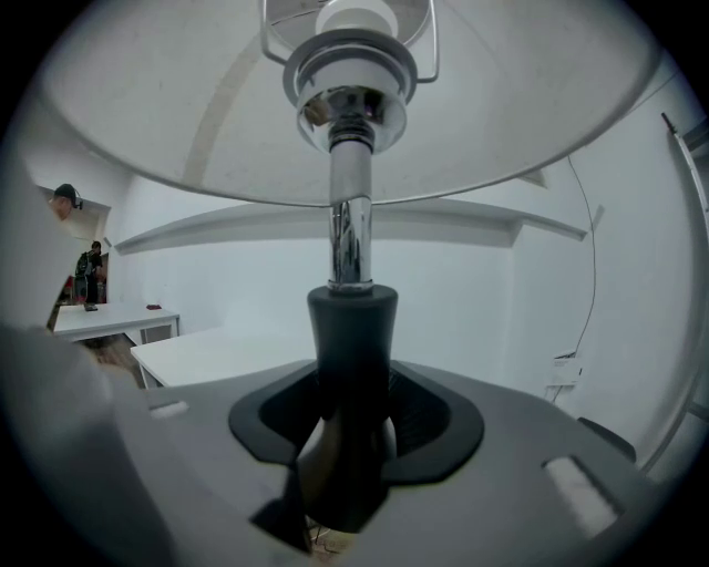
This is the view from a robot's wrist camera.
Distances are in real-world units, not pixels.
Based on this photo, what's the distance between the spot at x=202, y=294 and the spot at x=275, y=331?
0.677 meters
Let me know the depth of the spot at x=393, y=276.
0.772 meters
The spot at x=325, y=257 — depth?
0.826 meters
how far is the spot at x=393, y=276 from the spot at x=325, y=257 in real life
0.351 meters
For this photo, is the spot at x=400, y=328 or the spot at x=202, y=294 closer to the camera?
The spot at x=400, y=328
